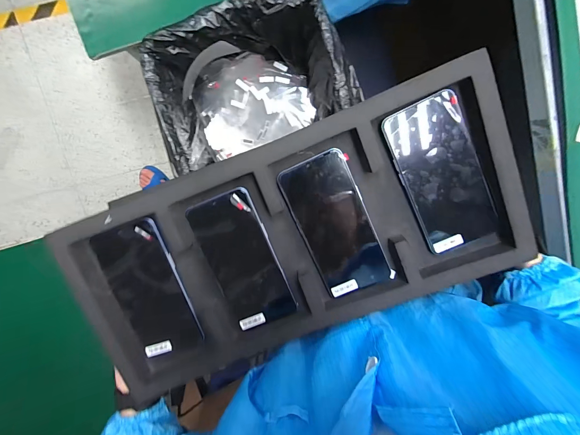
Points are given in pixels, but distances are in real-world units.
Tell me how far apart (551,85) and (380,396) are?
18.14 inches

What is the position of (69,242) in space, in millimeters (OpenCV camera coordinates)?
(-238, 27, 319)

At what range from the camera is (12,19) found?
98.9 centimetres

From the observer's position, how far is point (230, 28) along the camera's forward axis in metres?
0.50

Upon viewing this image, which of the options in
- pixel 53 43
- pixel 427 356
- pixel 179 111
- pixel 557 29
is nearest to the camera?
pixel 427 356

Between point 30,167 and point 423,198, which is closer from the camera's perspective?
point 423,198

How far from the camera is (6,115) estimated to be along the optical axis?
3.371 feet

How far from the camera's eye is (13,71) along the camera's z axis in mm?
1006

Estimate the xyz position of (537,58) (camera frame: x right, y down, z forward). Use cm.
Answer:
(34.4, -22.2, 41.1)

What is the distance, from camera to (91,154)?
3.455 feet

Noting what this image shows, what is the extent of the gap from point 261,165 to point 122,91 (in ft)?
3.31

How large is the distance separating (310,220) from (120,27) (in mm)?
544

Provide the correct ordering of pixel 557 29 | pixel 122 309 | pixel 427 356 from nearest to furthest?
pixel 427 356, pixel 122 309, pixel 557 29

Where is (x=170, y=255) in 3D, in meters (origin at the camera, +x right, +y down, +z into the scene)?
(-0.137, 0.044, 0.340)

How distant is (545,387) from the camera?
0.667 feet

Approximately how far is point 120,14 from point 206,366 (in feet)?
2.05

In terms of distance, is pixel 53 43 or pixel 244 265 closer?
pixel 244 265

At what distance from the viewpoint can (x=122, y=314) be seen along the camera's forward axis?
0.35 meters

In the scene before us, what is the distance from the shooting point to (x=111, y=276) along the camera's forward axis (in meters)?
0.34

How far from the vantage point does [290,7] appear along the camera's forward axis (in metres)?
0.49

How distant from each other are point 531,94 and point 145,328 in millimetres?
614

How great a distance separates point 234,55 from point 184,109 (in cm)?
14.9

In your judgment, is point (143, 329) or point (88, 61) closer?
point (143, 329)
